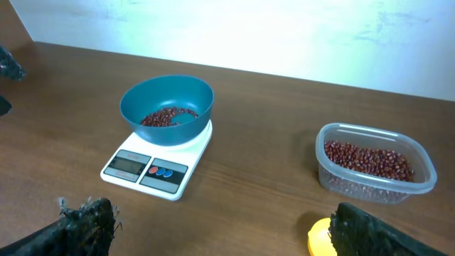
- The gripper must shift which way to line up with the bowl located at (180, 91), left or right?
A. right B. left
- B.
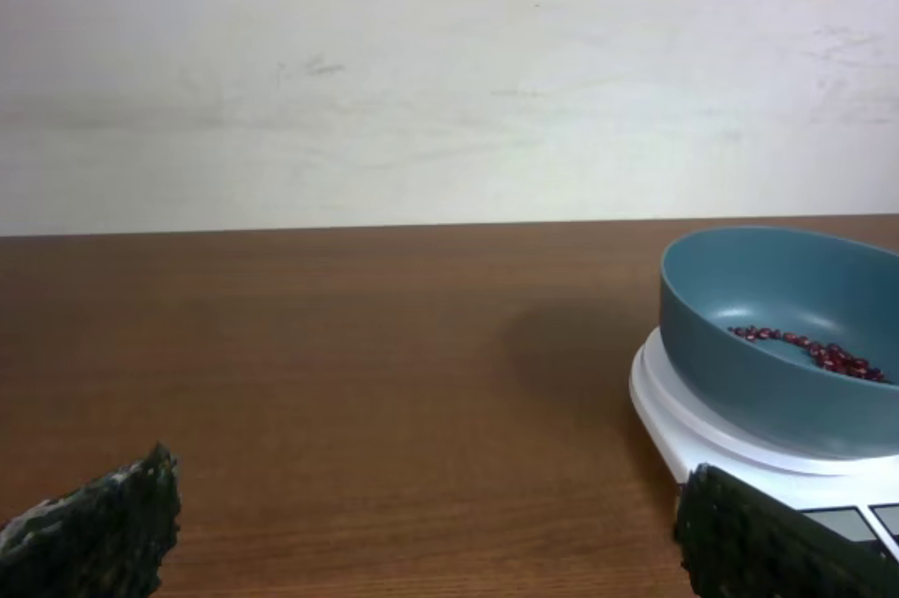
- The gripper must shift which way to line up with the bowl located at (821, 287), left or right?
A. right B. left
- A.
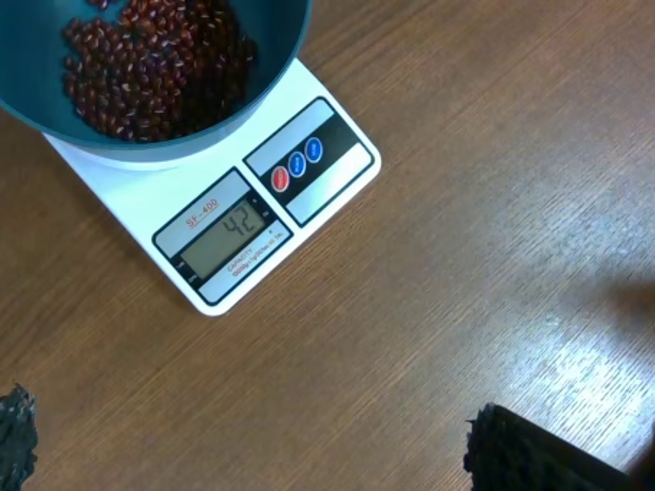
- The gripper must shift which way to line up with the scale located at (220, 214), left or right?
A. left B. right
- A.
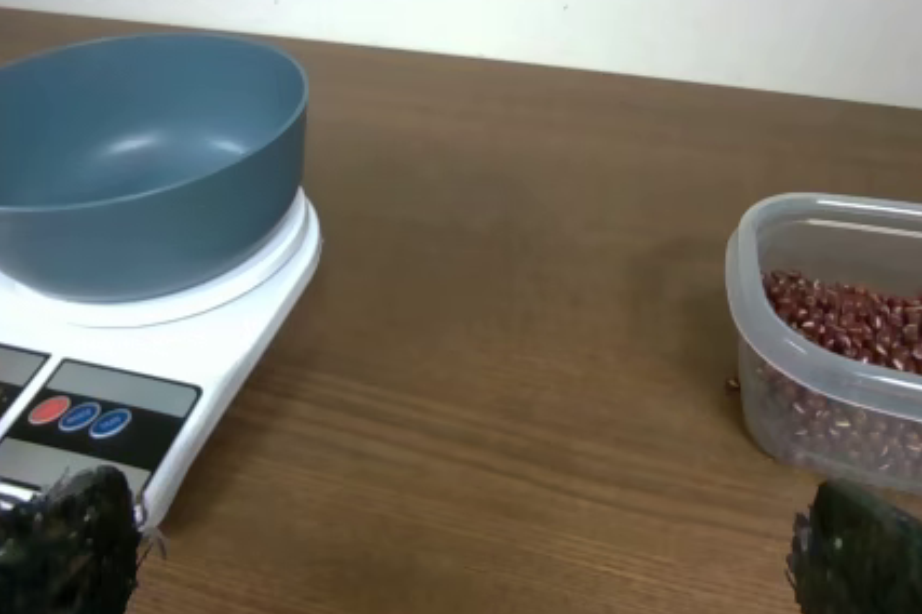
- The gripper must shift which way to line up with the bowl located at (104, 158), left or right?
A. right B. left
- B.
